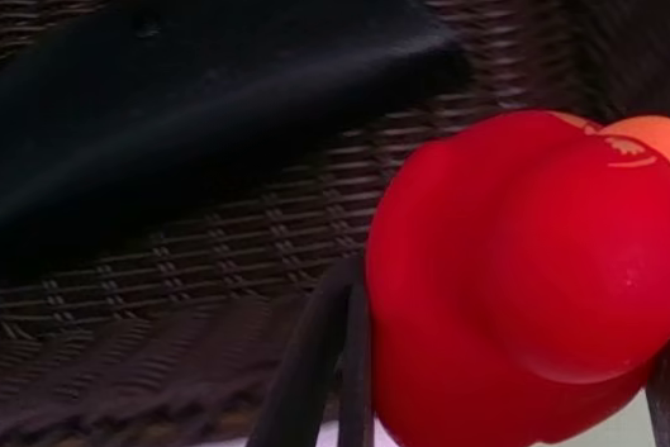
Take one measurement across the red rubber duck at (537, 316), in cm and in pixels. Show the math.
Physical span ≈ 5.0 cm
Edge pixels: (528, 112), (543, 441)
Apparent span = √((543 − 528)² + (441 − 112)²) = 329 px
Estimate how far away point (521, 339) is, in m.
0.10
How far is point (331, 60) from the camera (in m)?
0.25
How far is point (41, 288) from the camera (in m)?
0.29
